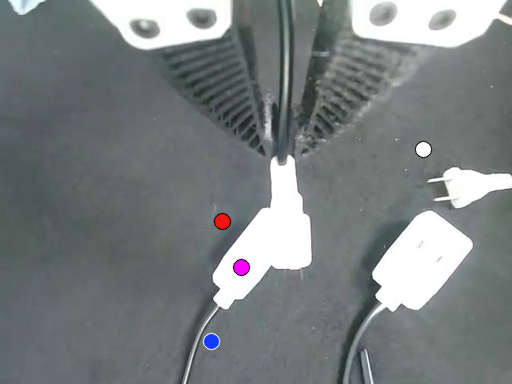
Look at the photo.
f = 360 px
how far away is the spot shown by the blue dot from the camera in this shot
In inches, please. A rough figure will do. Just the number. 8
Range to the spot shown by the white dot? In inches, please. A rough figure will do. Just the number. 9
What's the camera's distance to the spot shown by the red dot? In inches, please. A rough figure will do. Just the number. 9
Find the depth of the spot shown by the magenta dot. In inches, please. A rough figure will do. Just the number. 8
